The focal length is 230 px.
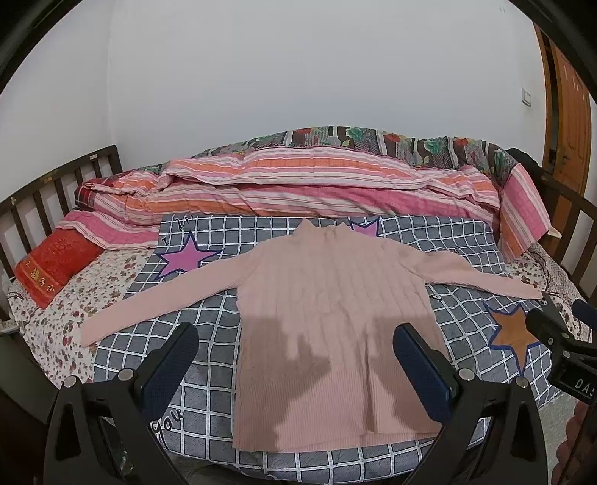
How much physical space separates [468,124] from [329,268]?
800mm

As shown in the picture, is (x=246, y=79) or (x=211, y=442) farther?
(x=246, y=79)

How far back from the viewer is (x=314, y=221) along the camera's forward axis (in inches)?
24.33

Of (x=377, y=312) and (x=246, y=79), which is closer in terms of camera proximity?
(x=377, y=312)

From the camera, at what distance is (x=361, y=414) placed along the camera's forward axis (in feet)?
0.765

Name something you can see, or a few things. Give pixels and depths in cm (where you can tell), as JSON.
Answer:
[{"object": "red pillow", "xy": [57, 268]}, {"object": "grey checked blanket", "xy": [209, 389], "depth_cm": 26.4}, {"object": "pink ribbed sweater", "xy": [330, 321], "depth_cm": 35.5}]

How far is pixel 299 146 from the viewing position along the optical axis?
66.1 centimetres

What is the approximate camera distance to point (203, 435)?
0.684 feet

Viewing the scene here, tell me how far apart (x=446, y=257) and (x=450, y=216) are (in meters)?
0.184

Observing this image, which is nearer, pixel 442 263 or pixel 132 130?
pixel 442 263

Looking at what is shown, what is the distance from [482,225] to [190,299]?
0.789m

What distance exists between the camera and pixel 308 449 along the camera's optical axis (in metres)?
0.204

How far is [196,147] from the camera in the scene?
854mm

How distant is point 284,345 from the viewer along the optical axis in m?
0.318

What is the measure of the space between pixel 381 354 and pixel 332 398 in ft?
0.315

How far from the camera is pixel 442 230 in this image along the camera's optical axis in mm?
561

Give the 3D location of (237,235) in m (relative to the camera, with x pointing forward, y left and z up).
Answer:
(0.592, 0.157, 0.018)

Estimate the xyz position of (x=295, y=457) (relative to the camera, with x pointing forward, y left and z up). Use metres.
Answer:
(0.197, 0.003, -0.263)
